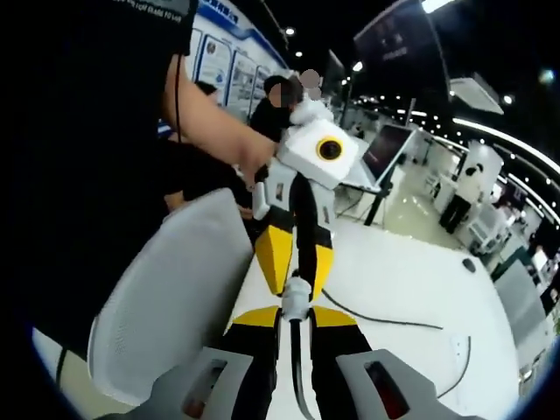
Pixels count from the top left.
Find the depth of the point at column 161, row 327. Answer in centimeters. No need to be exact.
about 20 cm
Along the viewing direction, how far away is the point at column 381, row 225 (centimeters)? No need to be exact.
about 219 cm
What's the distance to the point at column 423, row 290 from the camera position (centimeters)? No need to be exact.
about 43 cm
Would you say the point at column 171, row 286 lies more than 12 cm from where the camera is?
yes
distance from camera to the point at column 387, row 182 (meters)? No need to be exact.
about 0.66 m
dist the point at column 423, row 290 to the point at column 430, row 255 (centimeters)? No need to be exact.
about 23 cm
